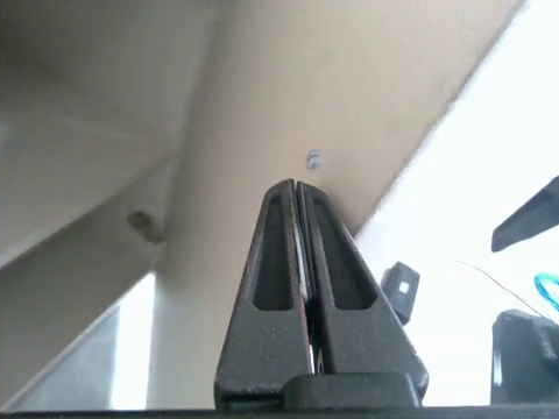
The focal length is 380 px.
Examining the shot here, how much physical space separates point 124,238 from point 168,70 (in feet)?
1.03

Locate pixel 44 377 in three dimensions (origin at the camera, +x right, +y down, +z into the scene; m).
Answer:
(-0.350, 0.251, 0.546)

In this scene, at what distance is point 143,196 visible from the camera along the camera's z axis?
56.1cm

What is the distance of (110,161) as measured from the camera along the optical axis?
451 millimetres

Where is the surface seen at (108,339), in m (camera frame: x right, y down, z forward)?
(-0.313, 0.238, 0.679)

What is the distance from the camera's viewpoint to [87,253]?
2.051 ft

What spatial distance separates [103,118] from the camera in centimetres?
48.2

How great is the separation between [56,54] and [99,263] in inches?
12.93

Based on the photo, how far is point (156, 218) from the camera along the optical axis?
1.905ft

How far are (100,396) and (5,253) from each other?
0.42 metres

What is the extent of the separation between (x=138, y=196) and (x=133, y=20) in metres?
0.25

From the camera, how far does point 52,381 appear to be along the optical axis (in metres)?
0.60

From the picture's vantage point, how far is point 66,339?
1.733 ft

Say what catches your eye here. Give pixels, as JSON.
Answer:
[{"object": "small screw", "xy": [315, 160]}]

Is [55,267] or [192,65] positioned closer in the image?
[192,65]

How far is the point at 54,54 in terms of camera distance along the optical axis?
1.578ft
